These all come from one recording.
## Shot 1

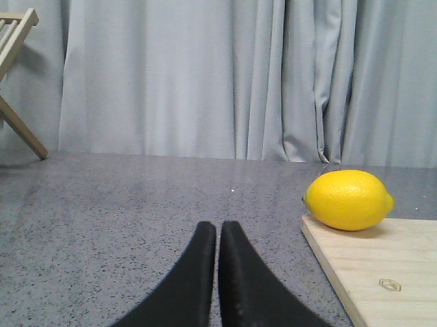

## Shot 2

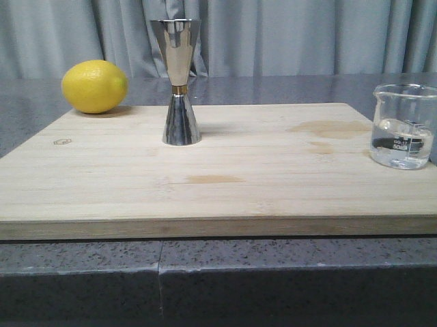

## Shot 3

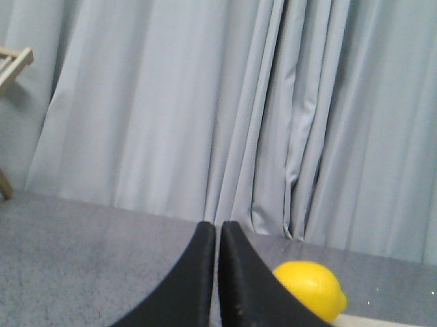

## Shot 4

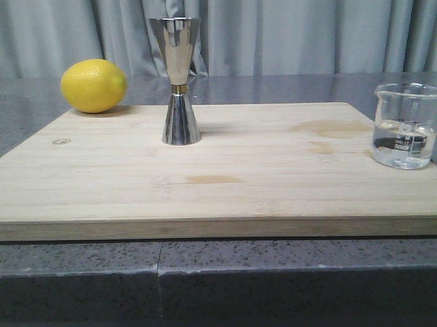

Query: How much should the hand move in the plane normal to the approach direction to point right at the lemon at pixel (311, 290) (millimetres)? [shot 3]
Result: right: 102 mm and down: 197 mm
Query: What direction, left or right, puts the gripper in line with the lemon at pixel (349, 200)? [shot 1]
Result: right
